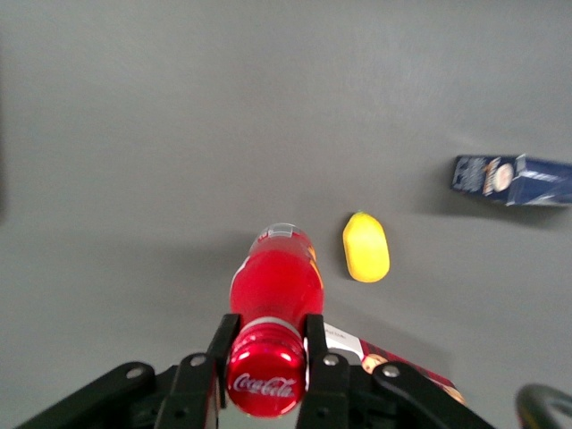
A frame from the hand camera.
Query: Estimate the true distance between the spot at <513, 239> and the coke bottle at pixel <275, 284>.
Result: About 0.38 m.
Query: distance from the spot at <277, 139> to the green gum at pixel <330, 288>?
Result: Can't see any green gum.
